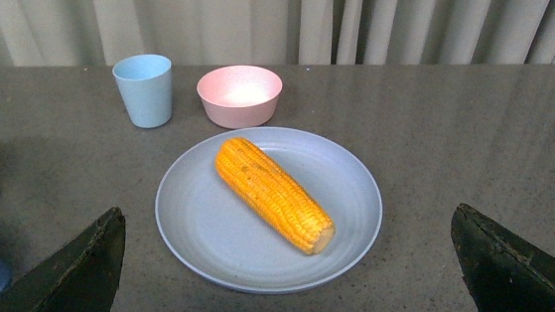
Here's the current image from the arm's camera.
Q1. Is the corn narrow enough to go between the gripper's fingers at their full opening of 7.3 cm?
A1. Yes

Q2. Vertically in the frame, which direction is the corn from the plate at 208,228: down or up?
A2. up

